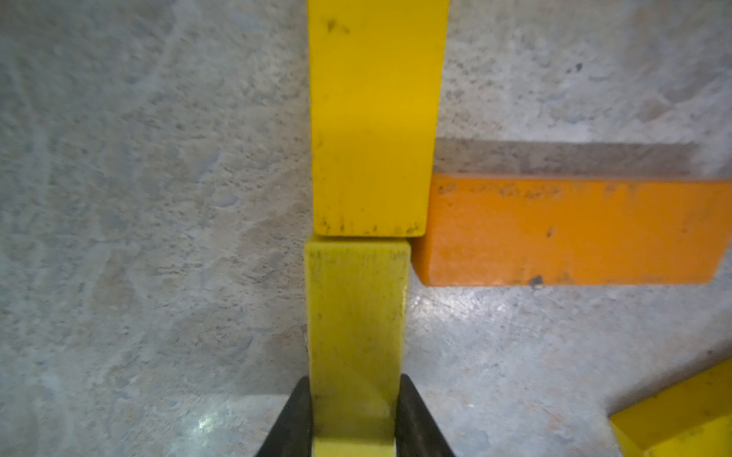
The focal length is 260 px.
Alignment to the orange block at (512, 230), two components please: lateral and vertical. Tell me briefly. Roughly 4cm right and 6cm up.
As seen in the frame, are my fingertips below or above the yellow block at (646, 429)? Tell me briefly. In the frame, the fingertips are above the yellow block at (646, 429).
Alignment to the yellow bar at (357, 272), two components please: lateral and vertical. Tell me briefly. Roughly 0cm right and 5cm up.
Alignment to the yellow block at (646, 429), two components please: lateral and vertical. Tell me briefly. Roughly 11cm right and 1cm down.
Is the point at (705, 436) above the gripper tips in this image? No.
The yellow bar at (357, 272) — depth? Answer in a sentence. It's about 6cm away.
